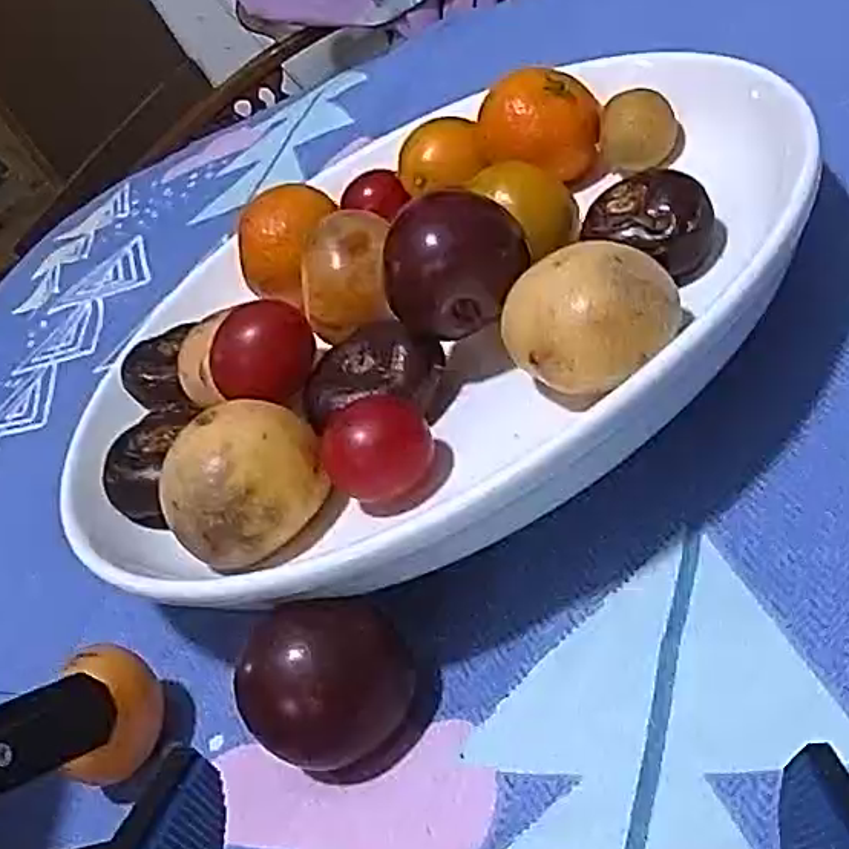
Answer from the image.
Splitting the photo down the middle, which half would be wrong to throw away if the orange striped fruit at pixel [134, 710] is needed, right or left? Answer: Left
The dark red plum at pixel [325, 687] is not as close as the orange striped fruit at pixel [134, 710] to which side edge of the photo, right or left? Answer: Left
